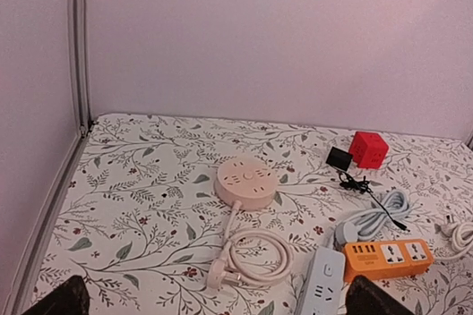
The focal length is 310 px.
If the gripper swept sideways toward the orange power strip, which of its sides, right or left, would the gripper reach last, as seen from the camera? right
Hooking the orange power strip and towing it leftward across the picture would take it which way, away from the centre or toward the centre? toward the centre
